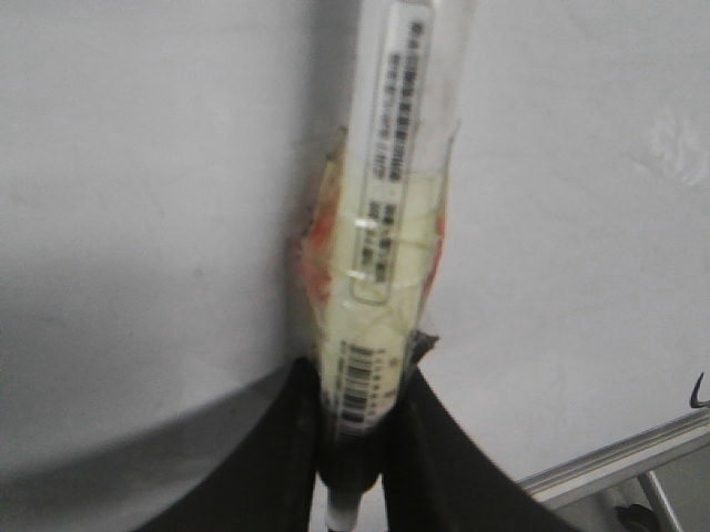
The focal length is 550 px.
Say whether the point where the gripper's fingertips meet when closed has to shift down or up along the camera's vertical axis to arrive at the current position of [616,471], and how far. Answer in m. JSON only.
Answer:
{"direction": "down", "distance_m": 0.053}

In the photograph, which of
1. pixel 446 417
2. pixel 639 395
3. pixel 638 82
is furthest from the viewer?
pixel 639 395

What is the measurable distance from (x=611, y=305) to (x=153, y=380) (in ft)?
0.398

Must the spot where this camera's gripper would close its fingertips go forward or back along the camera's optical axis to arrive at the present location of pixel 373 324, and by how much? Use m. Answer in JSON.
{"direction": "back", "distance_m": 0.026}

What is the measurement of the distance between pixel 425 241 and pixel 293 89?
0.105 ft

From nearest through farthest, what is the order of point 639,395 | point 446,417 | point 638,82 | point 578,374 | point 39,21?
point 39,21, point 446,417, point 638,82, point 578,374, point 639,395

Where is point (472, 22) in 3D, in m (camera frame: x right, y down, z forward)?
(0.020, -0.038, 0.094)

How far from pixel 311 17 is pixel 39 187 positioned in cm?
4.7

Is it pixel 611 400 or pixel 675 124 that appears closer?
pixel 675 124

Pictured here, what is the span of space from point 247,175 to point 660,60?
89 mm

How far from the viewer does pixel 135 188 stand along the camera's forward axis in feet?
0.276

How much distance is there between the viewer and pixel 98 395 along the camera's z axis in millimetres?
101

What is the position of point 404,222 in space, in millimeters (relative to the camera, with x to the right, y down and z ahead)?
(8, -3, 85)

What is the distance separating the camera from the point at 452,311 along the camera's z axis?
0.427 ft

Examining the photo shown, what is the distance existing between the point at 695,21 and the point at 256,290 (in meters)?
0.104

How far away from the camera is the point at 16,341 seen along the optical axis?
0.089 meters

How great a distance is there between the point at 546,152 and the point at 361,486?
76 mm

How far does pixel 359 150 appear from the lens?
0.269 feet

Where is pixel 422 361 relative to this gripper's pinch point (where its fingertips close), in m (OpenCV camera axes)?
(0.017, -0.004, 0.018)

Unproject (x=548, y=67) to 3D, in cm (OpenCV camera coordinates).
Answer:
(3.7, -3.4, 10.5)

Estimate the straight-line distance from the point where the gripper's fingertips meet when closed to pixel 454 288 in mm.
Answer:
34

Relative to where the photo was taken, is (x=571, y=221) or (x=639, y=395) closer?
(x=571, y=221)

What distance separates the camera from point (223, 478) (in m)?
0.071

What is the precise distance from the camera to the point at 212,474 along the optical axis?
7.2 cm

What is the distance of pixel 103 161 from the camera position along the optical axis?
80mm

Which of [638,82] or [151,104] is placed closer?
[151,104]

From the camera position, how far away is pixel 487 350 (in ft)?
0.470
